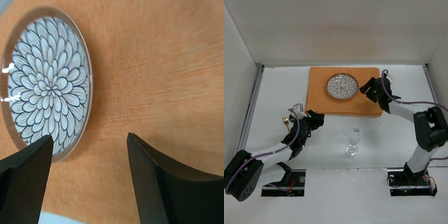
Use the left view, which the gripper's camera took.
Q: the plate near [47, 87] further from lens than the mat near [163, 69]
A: Yep.
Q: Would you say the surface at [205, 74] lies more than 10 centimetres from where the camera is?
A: Yep.
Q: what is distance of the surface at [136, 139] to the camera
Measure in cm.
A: 12.9
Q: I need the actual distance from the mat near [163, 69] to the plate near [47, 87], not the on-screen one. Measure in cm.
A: 17.1
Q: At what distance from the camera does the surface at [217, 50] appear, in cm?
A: 15.4
